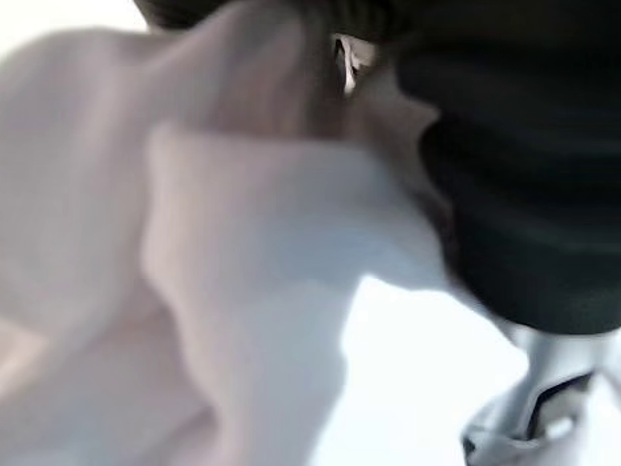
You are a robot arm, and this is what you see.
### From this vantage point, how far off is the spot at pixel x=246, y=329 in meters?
0.091 meters

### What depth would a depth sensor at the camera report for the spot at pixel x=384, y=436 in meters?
0.083 meters

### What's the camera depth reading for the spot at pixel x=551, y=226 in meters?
0.079 meters

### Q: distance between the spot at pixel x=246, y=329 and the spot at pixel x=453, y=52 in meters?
0.068 meters

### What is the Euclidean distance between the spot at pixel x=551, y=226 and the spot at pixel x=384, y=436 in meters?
0.052 meters

